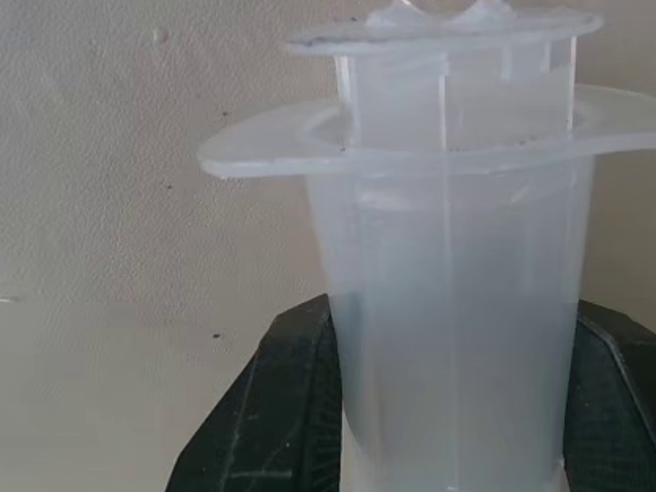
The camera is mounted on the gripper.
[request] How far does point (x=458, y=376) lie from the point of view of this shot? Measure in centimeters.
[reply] 8.0
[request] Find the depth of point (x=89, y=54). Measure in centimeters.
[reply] 10.0
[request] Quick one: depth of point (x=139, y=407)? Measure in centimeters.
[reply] 11.6
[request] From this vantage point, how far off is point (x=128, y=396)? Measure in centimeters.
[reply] 11.6
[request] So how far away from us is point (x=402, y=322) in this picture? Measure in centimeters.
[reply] 8.0
